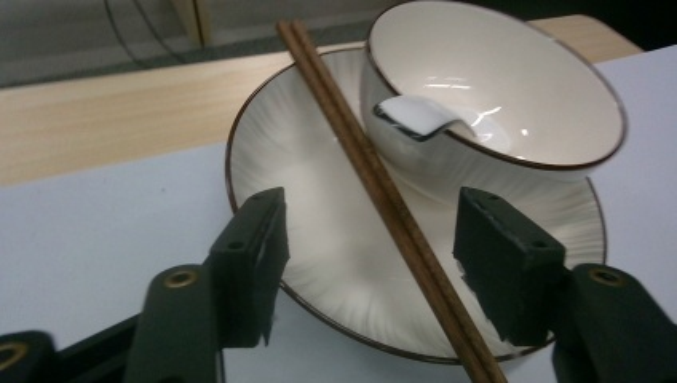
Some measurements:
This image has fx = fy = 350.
1. The plate at [320, 240] is how far from the camera?
[A] 9.9 inches
[B] 6.3 inches
[B] 6.3 inches
2. Estimate the real-world distance between the plate at [320, 240] and point [238, 147].
[A] 2.2 inches
[B] 1.1 inches
[C] 4.3 inches
[D] 8.2 inches
[A] 2.2 inches
3. How much is the distance from point [273, 280] to the chopsticks at [376, 174]?
[A] 0.8 inches
[B] 1.6 inches
[C] 0.4 inches
[D] 3.0 inches
[D] 3.0 inches
4. Taking depth into account, what's the distance between point [575, 168] and point [278, 26]?
[A] 4.4 inches
[B] 2.9 inches
[C] 6.5 inches
[C] 6.5 inches
5. The chopsticks at [376, 174] or point [273, 280], farther from camera?
[A] the chopsticks at [376, 174]
[B] point [273, 280]
[A] the chopsticks at [376, 174]
6. How far away from the viewer does point [123, 123] sit?
[A] 20.1 inches
[B] 13.2 inches
[C] 8.7 inches
[C] 8.7 inches
